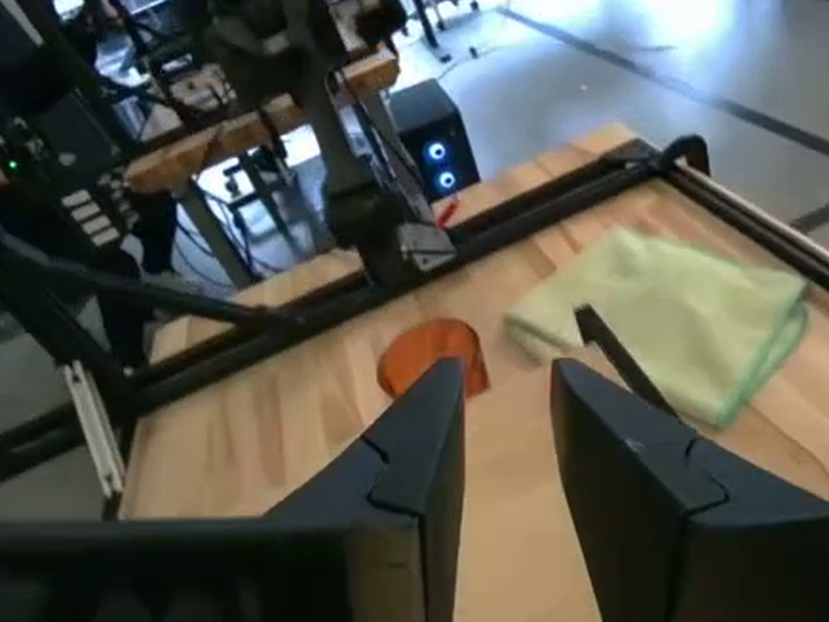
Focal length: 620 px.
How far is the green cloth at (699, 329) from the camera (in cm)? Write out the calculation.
Physical span ≈ 25.2 cm
Edges: (553, 273), (784, 362)
Apparent span = sqrt((784 - 553)^2 + (362 - 273)^2) = 248 px
Distance = focal length * physical span / apparent span = 620 * 25.2 / 248 = 63.0 cm
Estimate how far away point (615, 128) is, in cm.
93.5
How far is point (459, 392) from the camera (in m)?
0.09
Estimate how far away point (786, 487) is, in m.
0.07
